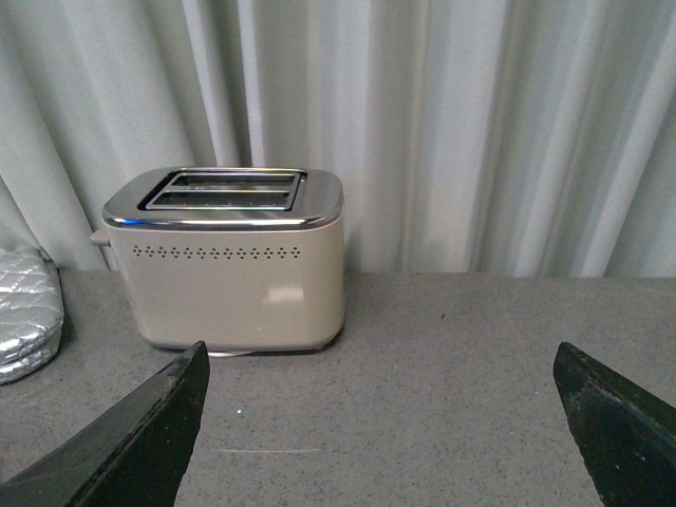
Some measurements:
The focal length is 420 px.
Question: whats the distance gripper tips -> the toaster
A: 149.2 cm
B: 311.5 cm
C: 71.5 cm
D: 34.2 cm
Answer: D

